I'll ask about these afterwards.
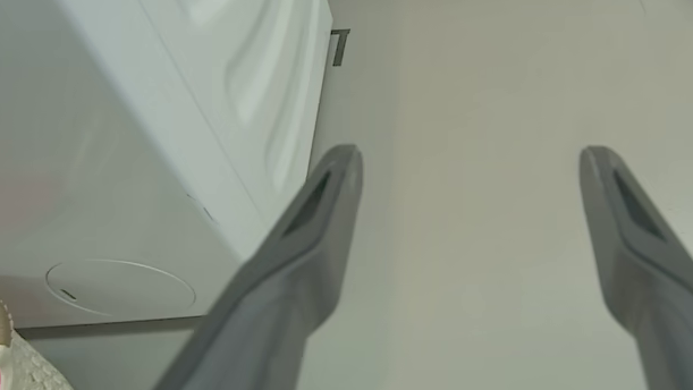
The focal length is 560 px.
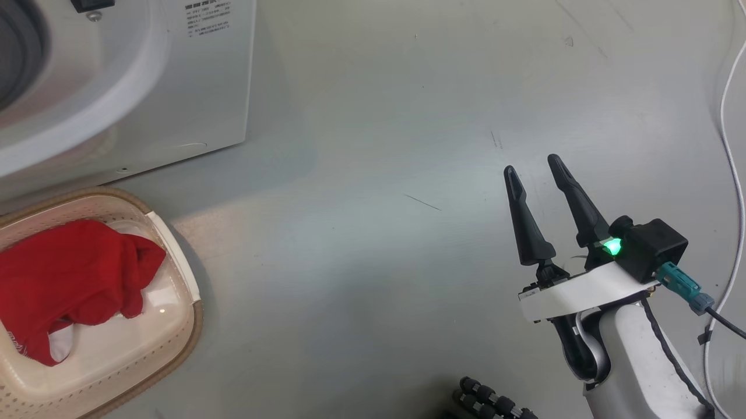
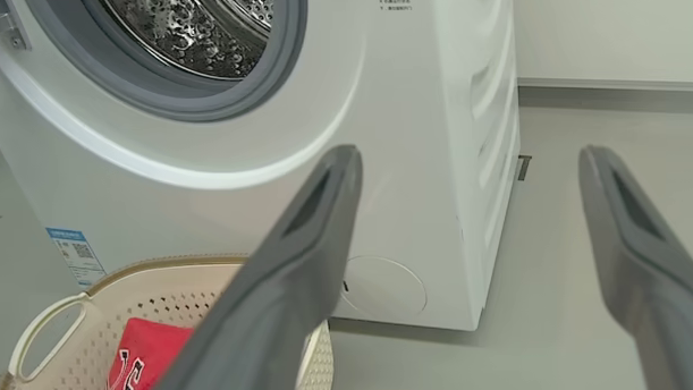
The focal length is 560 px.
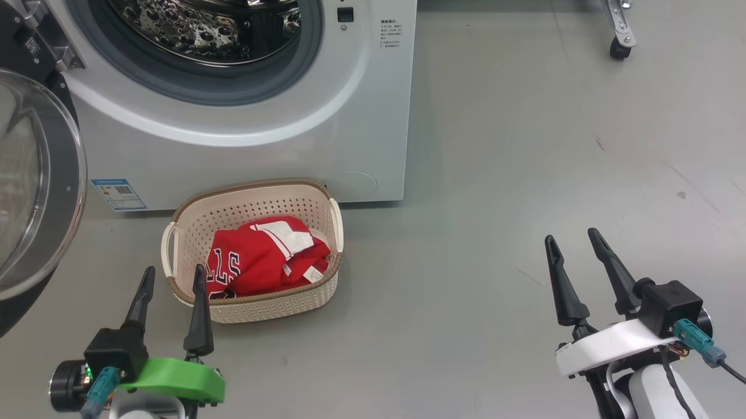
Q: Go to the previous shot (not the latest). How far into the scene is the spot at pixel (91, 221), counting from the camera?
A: 78.1 centimetres
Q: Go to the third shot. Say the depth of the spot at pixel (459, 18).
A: 52.7 centimetres
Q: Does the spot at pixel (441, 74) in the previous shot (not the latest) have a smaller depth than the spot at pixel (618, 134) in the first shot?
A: yes
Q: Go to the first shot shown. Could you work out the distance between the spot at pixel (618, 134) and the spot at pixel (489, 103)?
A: 15.9 centimetres
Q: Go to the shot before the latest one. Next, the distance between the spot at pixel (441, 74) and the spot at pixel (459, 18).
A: 8.5 centimetres
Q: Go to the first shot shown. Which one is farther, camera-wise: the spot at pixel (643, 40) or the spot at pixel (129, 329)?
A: the spot at pixel (643, 40)
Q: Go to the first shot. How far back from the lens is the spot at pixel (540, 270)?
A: 51.4 centimetres
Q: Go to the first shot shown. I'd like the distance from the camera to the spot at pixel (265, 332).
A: 7.3 centimetres
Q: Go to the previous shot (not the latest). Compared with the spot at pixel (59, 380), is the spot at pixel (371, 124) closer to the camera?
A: yes
